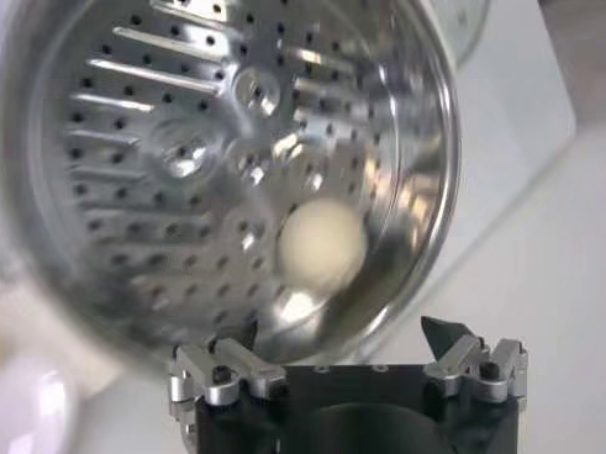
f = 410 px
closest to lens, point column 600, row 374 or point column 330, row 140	point column 330, row 140
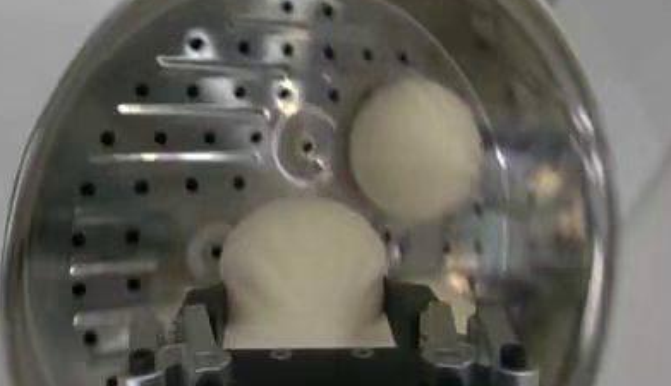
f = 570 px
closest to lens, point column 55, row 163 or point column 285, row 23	point column 55, row 163
